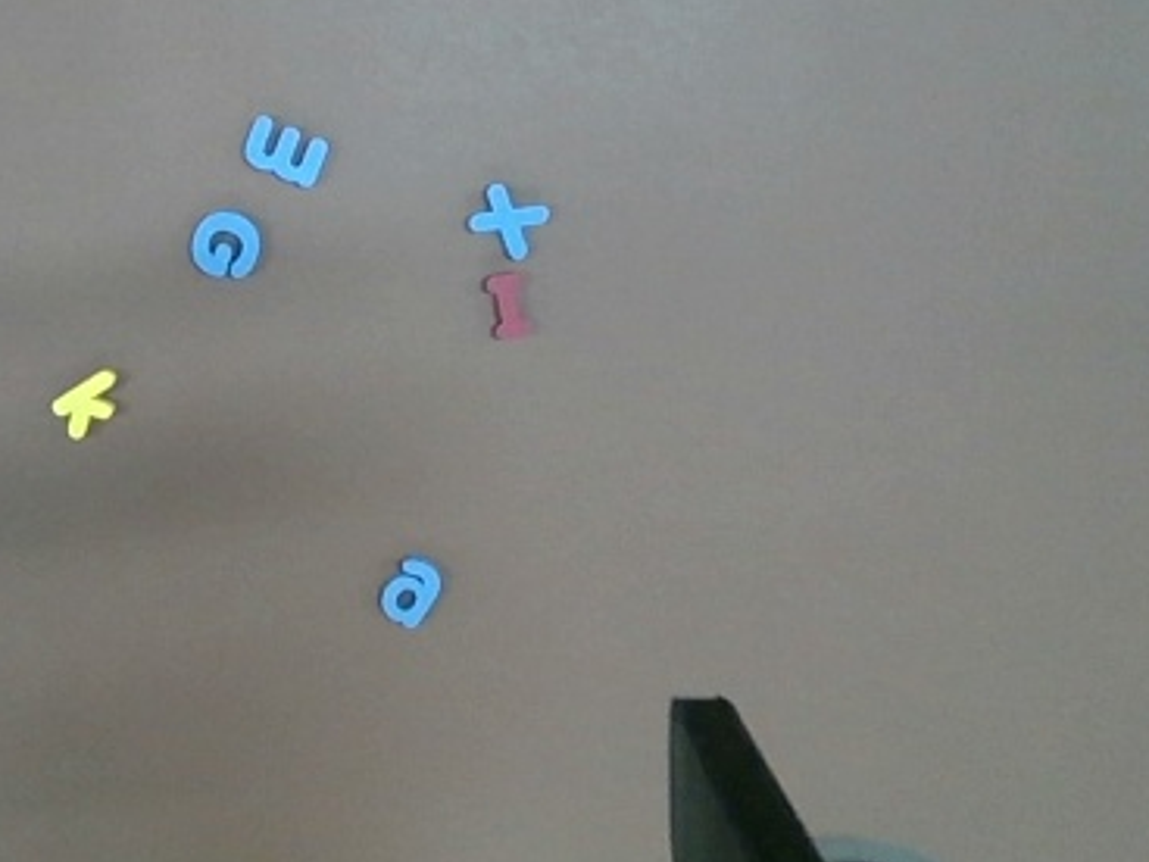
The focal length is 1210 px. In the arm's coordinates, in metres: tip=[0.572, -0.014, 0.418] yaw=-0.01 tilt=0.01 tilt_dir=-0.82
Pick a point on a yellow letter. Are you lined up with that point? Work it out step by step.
Yellow letter: pixel (85, 404)
Spot straight below the gripper: (357, 293)
Error right in the image ≈ -0.131 m
Error up in the image ≈ -0.051 m
Image right, in the arm's axes = (cos(yaw), sin(yaw)) = (cos(-0.01), sin(-0.01)) = (1.000, -0.010)
Image up, in the arm's axes = (-sin(yaw), cos(yaw)) = (0.010, 1.000)
Move = error right × image right + error up × image up = -0.131 × (1.000, -0.010) + (-0.051) × (0.010, 1.000) = (-0.132, -0.050) m
Goal = tip + move = (0.572, -0.014) + (-0.132, -0.050) = (0.440, -0.064) m
Distance to move = √((-0.132)² + (-0.050)²) = 0.141 m
Lined up (within 0.02 m)? 0.141 ≥ 0.02, so no
